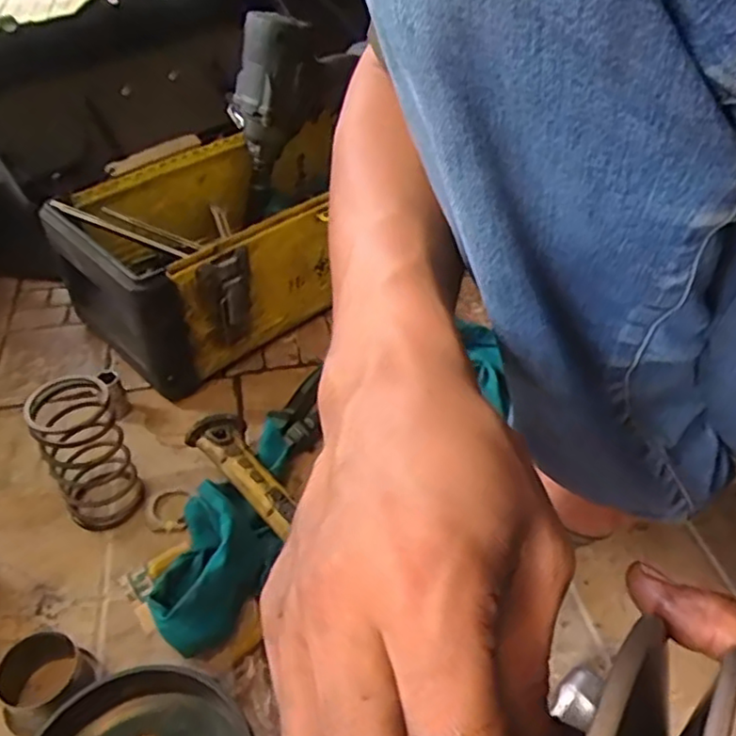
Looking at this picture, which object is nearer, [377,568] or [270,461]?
[377,568]

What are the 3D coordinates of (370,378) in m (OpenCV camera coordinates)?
(0.001, 0.004, 0.222)

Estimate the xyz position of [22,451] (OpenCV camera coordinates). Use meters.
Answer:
(-0.278, 0.067, 0.537)

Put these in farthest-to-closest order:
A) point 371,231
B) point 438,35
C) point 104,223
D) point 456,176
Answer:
point 104,223 → point 371,231 → point 456,176 → point 438,35

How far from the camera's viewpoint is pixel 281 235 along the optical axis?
553 millimetres

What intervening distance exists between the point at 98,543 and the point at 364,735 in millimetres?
363

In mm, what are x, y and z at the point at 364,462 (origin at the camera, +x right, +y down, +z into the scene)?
(-1, 28, 195)

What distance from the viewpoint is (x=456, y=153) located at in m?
0.206

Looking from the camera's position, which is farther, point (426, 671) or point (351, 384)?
point (351, 384)

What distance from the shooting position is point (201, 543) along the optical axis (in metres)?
0.434

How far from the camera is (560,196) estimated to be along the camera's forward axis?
8.64 inches

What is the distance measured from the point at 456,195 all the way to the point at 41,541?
1.302 ft

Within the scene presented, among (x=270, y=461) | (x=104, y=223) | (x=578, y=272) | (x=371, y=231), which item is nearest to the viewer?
(x=578, y=272)

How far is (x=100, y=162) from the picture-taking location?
68.7 cm

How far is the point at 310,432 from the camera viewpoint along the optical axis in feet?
1.733

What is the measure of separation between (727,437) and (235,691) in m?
0.322

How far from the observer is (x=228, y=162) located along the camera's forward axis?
67.6cm

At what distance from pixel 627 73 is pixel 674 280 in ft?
0.301

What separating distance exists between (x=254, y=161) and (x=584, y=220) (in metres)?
0.507

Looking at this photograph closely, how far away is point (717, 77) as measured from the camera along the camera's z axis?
0.534 ft

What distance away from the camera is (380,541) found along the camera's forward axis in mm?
164

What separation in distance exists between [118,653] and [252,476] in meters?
0.136

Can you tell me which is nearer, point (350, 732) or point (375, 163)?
point (350, 732)
